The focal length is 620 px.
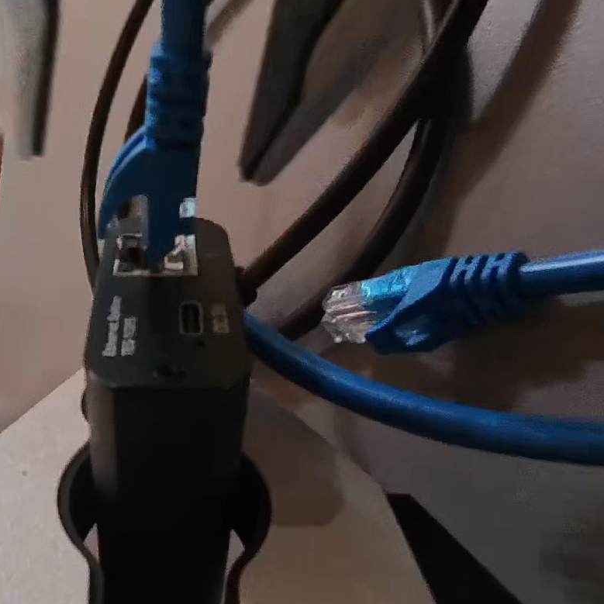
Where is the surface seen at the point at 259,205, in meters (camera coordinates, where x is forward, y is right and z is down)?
(0.188, -0.015, -0.025)

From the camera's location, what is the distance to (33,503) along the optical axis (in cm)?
8.1

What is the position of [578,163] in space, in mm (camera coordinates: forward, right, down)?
(126, 43, -21)

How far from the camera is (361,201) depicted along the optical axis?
159 mm

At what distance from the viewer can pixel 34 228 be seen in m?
0.33

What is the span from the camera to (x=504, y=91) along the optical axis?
14.0cm

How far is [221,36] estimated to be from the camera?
0.736 ft

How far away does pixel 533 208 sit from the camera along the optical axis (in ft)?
0.42

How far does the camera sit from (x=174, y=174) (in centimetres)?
8.9

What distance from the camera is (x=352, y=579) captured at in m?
0.08

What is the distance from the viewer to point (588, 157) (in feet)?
0.41
